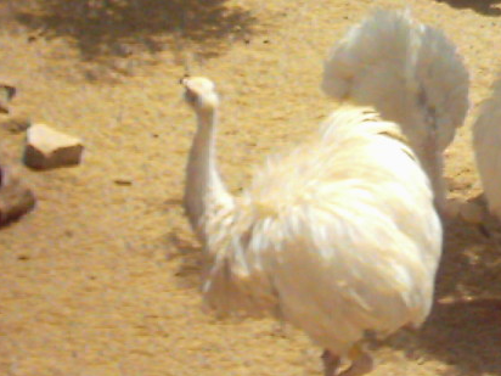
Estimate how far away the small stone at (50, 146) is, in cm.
685.2
